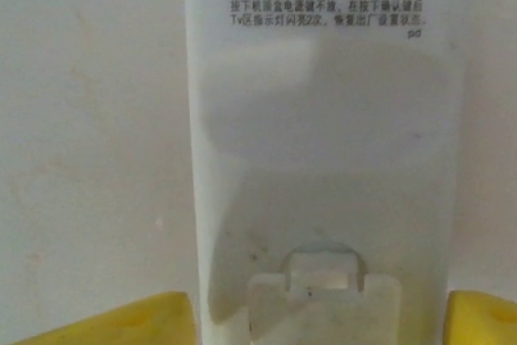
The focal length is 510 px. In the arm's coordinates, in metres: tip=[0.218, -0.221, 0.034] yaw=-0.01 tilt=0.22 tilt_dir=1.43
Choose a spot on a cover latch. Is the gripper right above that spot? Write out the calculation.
Cover latch: pixel (322, 271)
Going straight down, the gripper lands at: (318, 316)
Error right in the picture: about 0.001 m
Error up in the picture: about 0.012 m
Picture right, in the arm's axes = (cos(yaw), sin(yaw)) = (cos(-0.01), sin(-0.01)) = (1.000, -0.010)
Picture up, in the arm's axes = (-sin(yaw), cos(yaw)) = (0.010, 1.000)
Move = error right * picture right + error up * picture up = 0.001 * (1.000, -0.010) + 0.012 * (0.010, 1.000) = (0.001, 0.012) m
Goal = tip + move = (0.218, -0.221) + (0.001, 0.012) = (0.219, -0.209) m
Distance to move = sqrt(0.001^2 + 0.012^2) = 0.012 m
Lined up (within 0.02 m)? 0.012 < 0.02, so yes
